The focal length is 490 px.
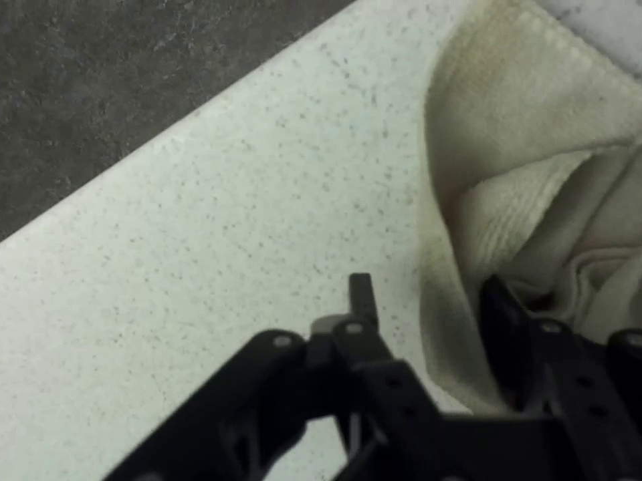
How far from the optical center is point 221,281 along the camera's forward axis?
22.3 cm

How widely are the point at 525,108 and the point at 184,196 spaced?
14.0cm

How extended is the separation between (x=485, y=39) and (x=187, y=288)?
0.162 metres

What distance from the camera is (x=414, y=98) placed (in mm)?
170

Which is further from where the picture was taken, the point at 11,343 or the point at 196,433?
the point at 11,343

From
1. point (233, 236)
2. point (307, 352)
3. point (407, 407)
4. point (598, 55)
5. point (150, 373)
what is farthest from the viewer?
point (150, 373)

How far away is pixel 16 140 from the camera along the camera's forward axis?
4.695 feet

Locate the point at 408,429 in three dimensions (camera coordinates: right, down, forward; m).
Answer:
(0.015, 0.032, 0.083)

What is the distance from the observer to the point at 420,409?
0.089 metres

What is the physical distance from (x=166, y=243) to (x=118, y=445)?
14.0 cm

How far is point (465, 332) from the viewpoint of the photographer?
156 mm

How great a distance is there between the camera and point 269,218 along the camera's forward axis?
0.204 metres

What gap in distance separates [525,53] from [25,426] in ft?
1.119

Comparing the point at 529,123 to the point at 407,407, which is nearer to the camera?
the point at 407,407

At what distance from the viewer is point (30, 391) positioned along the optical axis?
0.295 m

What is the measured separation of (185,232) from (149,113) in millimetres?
1141

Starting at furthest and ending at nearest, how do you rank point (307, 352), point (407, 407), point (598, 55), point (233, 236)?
point (233, 236), point (598, 55), point (307, 352), point (407, 407)

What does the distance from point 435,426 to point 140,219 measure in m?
0.180

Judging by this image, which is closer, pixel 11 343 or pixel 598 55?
pixel 598 55

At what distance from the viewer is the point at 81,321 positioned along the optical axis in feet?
0.855

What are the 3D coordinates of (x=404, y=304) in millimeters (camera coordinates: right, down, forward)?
(34, 26, 197)

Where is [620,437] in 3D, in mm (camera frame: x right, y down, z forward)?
(49, 32, 79)

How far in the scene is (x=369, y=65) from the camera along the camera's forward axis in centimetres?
17.1
